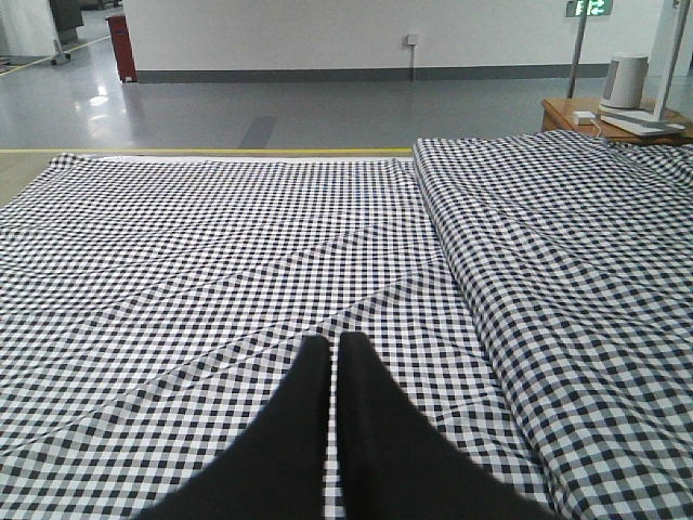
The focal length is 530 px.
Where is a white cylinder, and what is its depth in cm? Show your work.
Location: (626, 75)
Edges: (619, 109), (630, 55)
Size in pixels = sqrt((630 - 619)**2 + (109 - 55)**2) = 55 px
True size ~ 18.0 cm
Distance = focal length * true size / size in pixels = 530 * 18.0 / 55 = 173.5 cm
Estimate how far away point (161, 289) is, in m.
0.962
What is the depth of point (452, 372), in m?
0.758
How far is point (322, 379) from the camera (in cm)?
9.5
